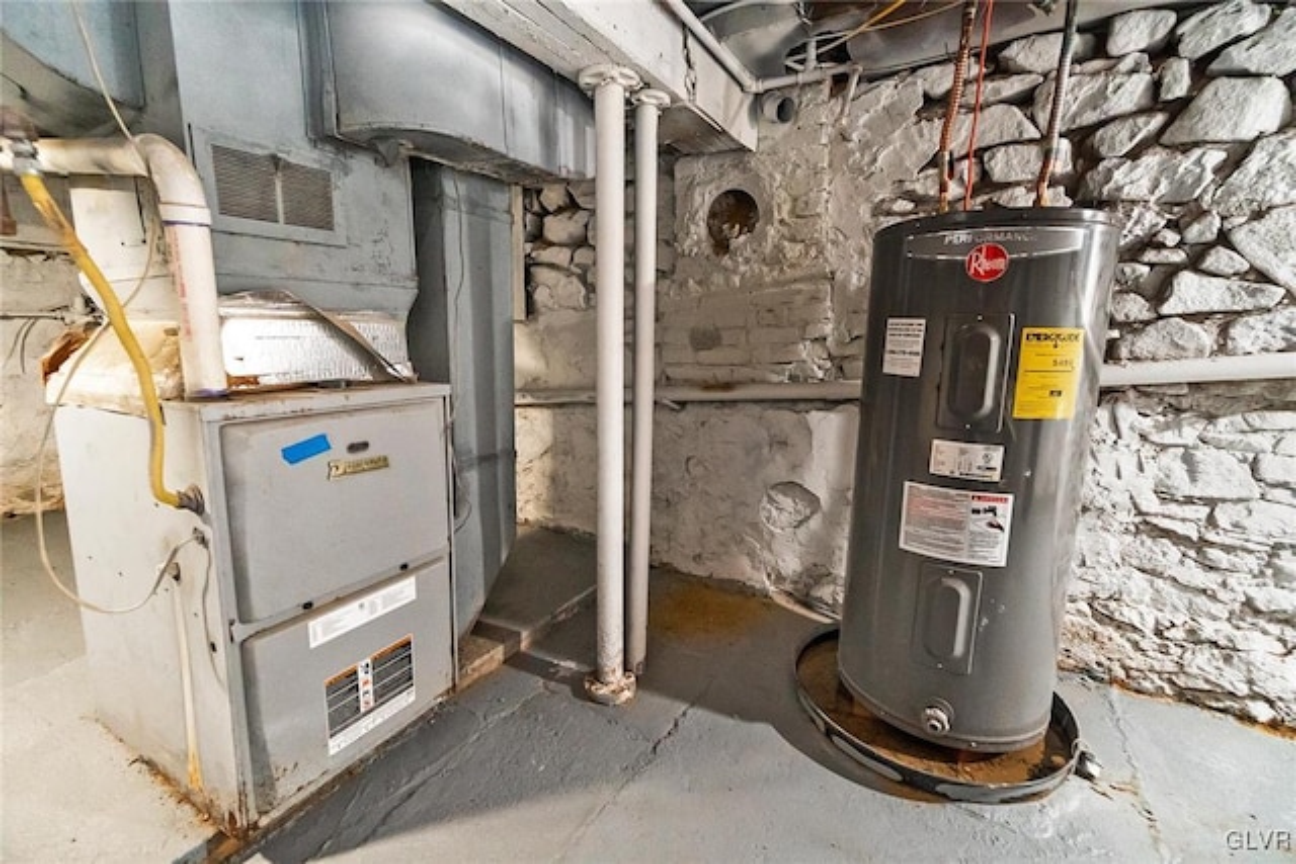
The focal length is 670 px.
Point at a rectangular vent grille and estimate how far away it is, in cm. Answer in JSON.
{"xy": [272, 189], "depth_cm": 171.7}
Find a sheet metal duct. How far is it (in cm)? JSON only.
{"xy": [470, 359], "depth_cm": 231.5}
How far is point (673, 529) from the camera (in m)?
3.063
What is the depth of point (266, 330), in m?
1.675
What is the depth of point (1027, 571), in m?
1.715
